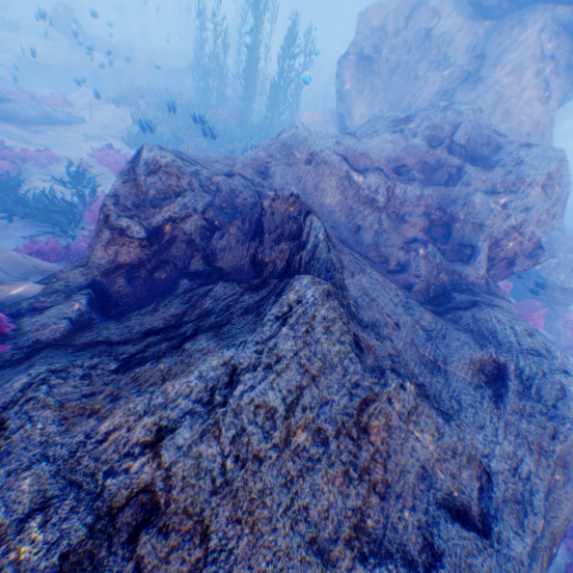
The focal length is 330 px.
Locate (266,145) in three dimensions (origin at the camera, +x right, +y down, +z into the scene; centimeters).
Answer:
(-48, -331, 806)

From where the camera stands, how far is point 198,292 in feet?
15.5

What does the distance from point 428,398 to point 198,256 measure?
157 inches

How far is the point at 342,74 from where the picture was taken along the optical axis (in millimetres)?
16168

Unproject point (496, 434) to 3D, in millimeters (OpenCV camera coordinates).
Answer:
(2392, 1690, 3696)

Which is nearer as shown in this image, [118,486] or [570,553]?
[118,486]

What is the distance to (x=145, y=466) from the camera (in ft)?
8.22

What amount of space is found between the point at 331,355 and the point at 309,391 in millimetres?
436

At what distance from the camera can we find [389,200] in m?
7.84

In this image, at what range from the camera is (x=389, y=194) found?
7844 millimetres

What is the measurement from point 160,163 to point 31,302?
289 cm

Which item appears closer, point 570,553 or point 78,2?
point 570,553

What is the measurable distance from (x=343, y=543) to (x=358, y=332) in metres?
2.01

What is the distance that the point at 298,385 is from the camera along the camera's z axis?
3.07 meters

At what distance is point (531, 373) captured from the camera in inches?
168

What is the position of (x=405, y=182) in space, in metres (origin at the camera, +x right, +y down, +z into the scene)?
(2.92, -2.54, 8.32)

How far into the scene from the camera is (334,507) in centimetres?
269

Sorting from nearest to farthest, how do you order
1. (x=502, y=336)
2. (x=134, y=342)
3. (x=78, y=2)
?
(x=134, y=342) < (x=502, y=336) < (x=78, y=2)

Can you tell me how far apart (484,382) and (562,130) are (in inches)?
1717

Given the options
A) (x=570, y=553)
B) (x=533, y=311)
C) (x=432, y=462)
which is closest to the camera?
(x=432, y=462)

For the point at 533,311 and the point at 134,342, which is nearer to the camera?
the point at 134,342

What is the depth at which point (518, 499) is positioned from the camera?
3.30 meters

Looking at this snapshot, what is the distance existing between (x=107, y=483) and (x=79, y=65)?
109 feet
